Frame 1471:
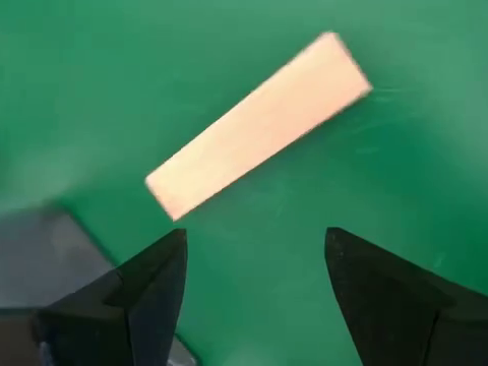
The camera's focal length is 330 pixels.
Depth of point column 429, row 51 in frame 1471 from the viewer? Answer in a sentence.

It's about 135 mm away.

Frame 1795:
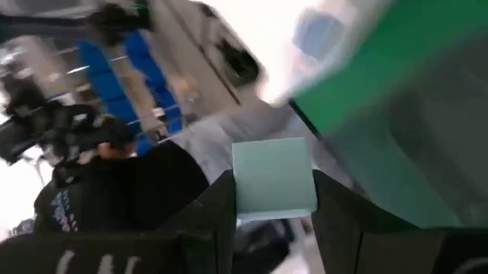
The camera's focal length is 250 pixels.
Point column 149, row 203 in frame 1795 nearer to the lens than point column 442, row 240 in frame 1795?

No.

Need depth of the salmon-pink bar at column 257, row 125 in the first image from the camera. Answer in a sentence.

It's 143 mm away.

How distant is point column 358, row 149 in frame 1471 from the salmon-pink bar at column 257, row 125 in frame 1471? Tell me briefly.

Around 48 mm.

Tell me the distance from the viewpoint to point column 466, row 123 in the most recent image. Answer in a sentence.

The camera is 166 mm from point column 466, row 123 in the most recent image.

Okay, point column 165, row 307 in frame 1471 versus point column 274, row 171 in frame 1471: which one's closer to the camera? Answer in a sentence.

Point column 165, row 307 in frame 1471 is nearer.

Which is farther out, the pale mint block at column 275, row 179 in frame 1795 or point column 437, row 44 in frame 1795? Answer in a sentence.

The farther one is point column 437, row 44 in frame 1795.

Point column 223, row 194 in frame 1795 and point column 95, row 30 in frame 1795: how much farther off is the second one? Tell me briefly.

Roughly 491 mm farther from the camera.

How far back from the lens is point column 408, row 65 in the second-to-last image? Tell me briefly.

Approximately 138 mm.

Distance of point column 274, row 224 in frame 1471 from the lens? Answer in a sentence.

It's about 175 mm away.

